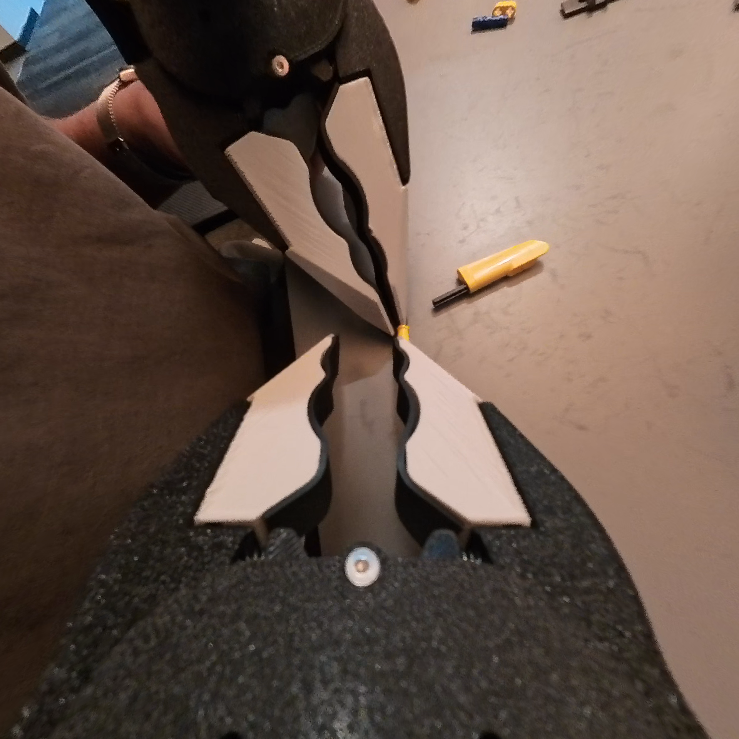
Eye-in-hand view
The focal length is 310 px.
Distance of the spot at pixel (194, 375) from the lens?
[A] 8 cm
[B] 4 cm
[C] 14 cm
C
Guess how far the spot at pixel (500, 132) is from the lens.
[A] 12 cm
[B] 19 cm
B
Please estimate how far the spot at pixel (397, 113) lies from the spot at pixel (194, 375).
[A] 9 cm
[B] 14 cm
[C] 35 cm
[D] 22 cm
B
